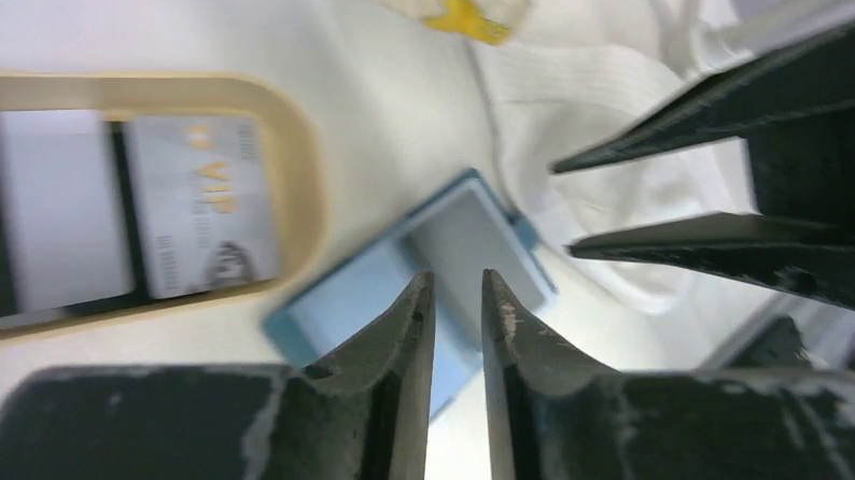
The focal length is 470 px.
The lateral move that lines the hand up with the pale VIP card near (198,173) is 127 mm left.
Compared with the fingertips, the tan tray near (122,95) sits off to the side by 149 mm left.
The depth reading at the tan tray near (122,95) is 204 mm.
